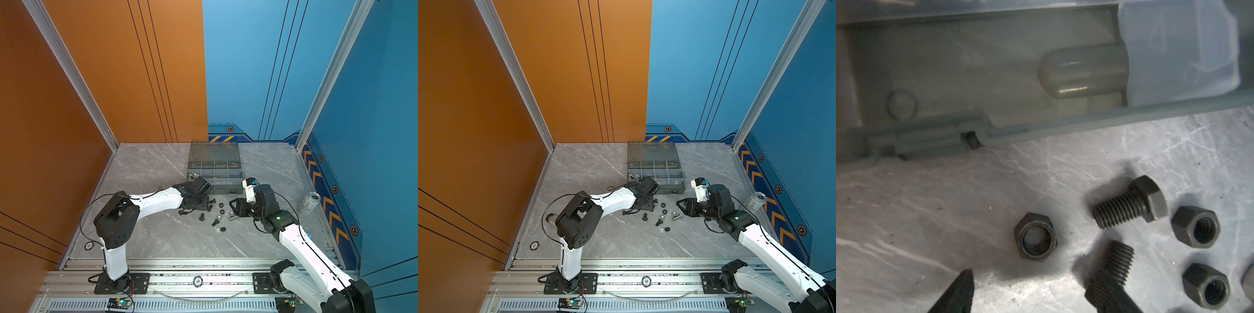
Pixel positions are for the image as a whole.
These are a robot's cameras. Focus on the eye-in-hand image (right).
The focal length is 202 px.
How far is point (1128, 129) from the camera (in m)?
0.119
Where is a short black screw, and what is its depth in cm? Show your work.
Location: (1128, 205)
Endpoints: (1096, 222), (1161, 192)
Apparent size = √((1161 − 1096)² + (222 − 192)²) = 72 px
True size ≈ 3.5 cm
Depth = focal length × true size / apparent size = 202 × 3.5 / 72 = 9.8 cm
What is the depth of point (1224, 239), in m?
0.130
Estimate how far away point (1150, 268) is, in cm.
12.5
